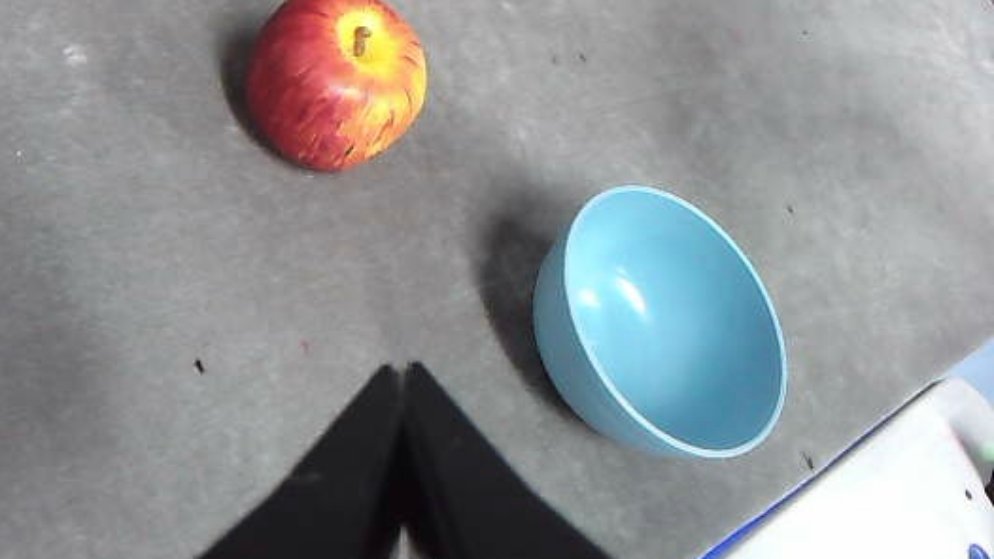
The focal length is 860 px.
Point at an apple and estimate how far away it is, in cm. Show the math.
Location: (337, 76)
Edge pixels: (277, 150), (390, 8)
Size in the image = sqrt((390 - 277)**2 + (150 - 8)**2) = 181 px
True size ~ 7.6 cm
Depth = focal length * true size / size in the image = 860 * 7.6 / 181 = 36.1 cm
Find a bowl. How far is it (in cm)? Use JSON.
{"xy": [660, 340], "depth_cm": 42.4}
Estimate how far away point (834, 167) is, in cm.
59.7
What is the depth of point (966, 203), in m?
0.668
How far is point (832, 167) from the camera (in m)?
0.596
